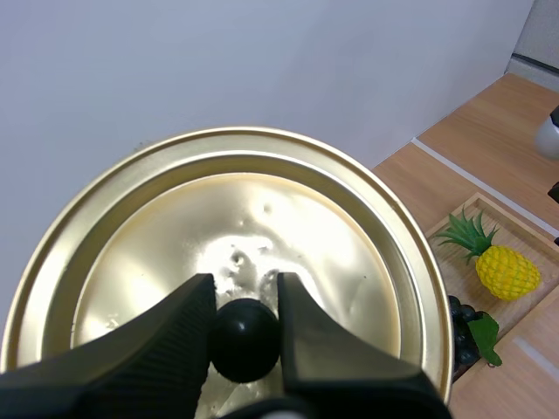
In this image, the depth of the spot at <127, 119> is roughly 10.9 in.
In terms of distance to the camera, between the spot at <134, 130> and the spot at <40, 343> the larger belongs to the spot at <134, 130>.
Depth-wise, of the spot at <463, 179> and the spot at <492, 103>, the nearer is the spot at <463, 179>.
